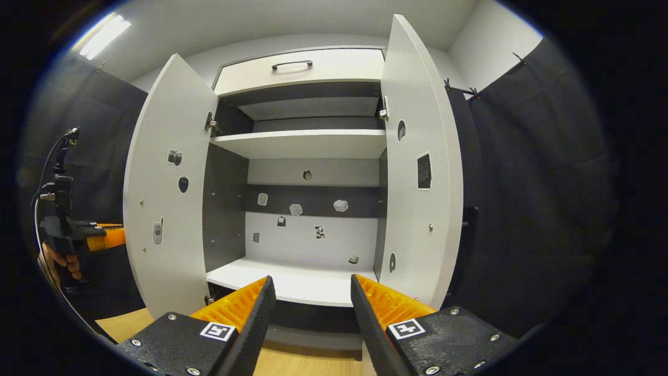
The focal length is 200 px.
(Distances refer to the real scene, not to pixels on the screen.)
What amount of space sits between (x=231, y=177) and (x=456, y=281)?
3.240ft

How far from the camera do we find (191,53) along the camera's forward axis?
1553 mm

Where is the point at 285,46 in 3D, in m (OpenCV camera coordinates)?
(-0.473, -1.762, 1.615)

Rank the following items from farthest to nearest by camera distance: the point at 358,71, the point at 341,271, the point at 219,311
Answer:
the point at 341,271 → the point at 358,71 → the point at 219,311

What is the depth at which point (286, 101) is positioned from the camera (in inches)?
18.53

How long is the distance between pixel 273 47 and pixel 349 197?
7.040ft

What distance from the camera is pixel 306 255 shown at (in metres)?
0.63

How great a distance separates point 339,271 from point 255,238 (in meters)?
0.32

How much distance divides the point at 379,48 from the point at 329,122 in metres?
0.32

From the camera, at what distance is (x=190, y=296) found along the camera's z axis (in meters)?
0.31

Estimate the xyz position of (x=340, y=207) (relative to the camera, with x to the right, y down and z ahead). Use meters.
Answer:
(0.021, 0.071, 0.627)

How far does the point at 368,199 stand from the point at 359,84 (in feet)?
1.27

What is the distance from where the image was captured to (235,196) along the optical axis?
578 millimetres

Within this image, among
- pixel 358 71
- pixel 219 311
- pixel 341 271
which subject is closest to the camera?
pixel 219 311

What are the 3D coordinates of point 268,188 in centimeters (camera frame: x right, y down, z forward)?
(-22.4, 0.3, 65.6)

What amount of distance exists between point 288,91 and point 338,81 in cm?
12.7

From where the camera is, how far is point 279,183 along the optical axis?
0.66m

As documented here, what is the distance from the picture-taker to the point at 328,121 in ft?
1.98

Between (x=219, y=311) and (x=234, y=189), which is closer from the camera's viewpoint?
(x=219, y=311)

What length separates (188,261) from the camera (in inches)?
13.24

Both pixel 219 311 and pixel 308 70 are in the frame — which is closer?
pixel 219 311

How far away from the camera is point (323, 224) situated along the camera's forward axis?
0.63 m
